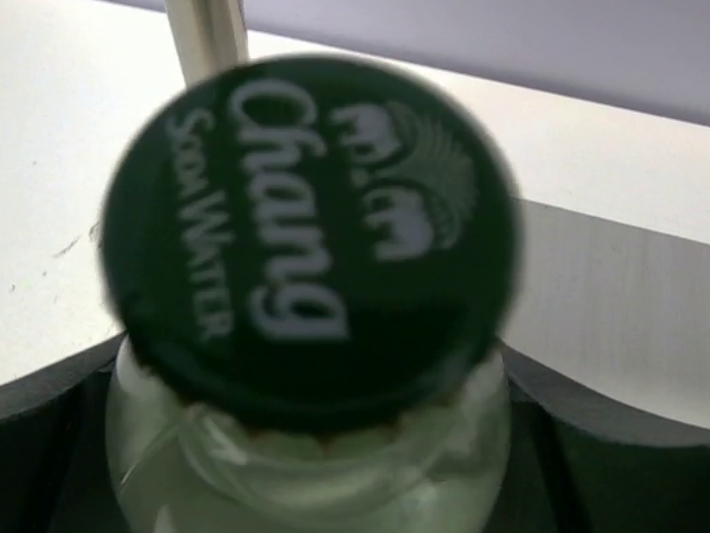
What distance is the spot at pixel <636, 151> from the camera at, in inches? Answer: approx. 12.8 inches
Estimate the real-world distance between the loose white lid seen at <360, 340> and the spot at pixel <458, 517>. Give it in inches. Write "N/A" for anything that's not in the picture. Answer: N/A
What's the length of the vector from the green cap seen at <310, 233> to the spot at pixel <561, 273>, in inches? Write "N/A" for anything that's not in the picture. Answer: approx. 6.4 inches
